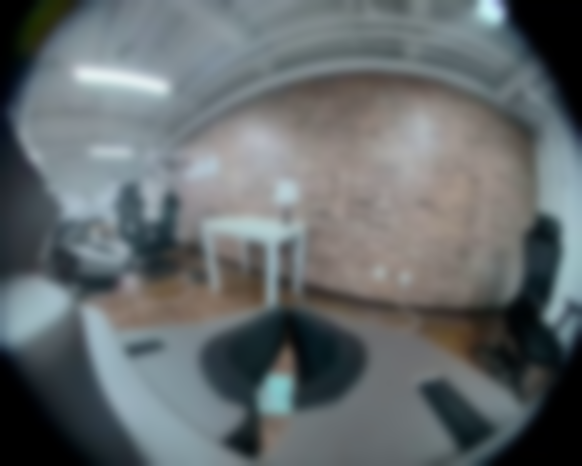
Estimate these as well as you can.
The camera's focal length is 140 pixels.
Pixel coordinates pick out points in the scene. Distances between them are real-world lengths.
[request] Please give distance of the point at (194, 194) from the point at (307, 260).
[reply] about 2.18 meters
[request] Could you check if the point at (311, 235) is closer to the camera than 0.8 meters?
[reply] no
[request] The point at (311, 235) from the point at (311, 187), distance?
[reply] about 0.46 meters
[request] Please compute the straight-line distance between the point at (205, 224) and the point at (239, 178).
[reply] about 0.75 meters
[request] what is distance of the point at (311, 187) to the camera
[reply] about 1.22 meters
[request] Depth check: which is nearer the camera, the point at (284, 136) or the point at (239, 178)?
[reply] the point at (284, 136)
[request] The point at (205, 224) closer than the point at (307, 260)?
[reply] yes
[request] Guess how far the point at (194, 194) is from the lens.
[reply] about 2.03 meters
